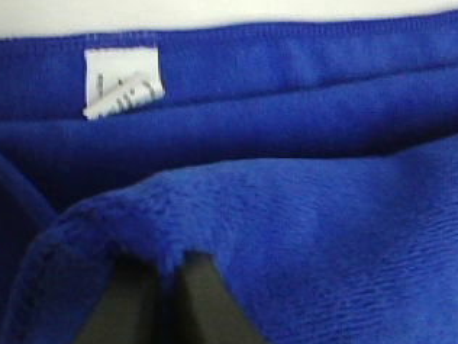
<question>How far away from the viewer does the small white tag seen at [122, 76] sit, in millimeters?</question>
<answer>The depth is 228 mm.</answer>
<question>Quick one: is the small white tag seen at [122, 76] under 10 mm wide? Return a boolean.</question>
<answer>false</answer>
